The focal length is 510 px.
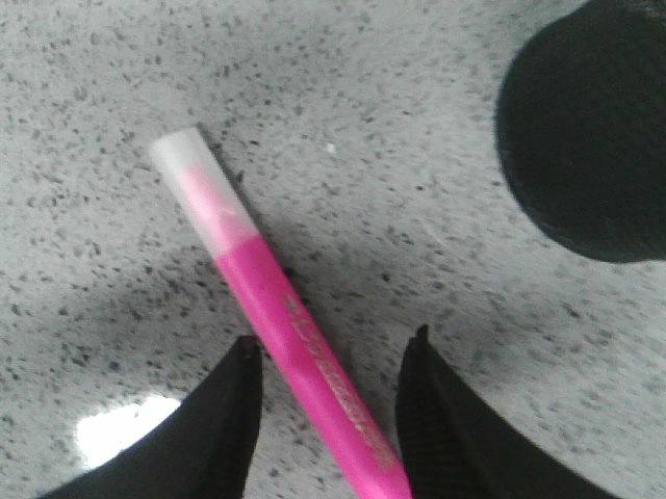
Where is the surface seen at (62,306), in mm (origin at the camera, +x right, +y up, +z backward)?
(-76, -22, -146)

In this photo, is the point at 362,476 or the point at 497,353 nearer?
the point at 362,476

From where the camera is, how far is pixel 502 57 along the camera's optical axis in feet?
0.54

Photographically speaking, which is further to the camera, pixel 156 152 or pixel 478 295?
pixel 478 295

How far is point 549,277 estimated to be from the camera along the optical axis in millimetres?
166

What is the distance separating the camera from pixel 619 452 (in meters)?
0.17

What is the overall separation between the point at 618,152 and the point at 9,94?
16.2cm

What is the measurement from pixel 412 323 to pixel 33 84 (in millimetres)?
131

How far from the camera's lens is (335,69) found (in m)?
0.16

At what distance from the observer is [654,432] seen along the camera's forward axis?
6.71 inches

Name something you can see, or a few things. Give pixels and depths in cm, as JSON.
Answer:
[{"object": "pen", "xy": [281, 333], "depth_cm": 14.0}]

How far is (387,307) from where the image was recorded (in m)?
0.16

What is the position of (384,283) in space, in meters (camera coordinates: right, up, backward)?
(0.016, -0.017, -0.158)

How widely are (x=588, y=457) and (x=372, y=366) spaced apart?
7.8 centimetres

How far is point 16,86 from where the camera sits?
0.480 feet

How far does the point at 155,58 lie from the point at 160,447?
0.383ft

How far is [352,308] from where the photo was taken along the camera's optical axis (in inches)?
6.19
